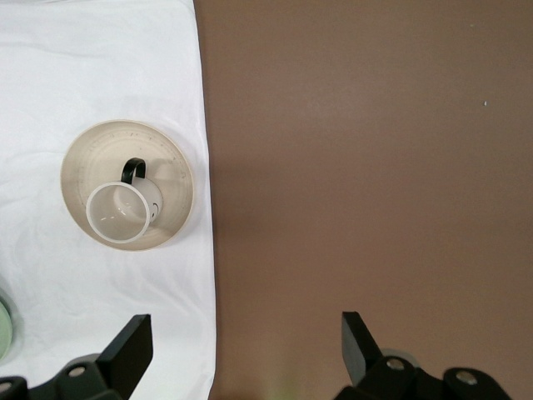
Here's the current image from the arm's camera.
How far forward is the dark handle, measured from the fingertips along where the gripper points (mm)?
Approximately 344 mm
Operator check: the dark handle left or right of TCP?
Left
Seen from my wrist camera, is the dark handle above or below my line, and how far (mm)?
Up: 75 mm
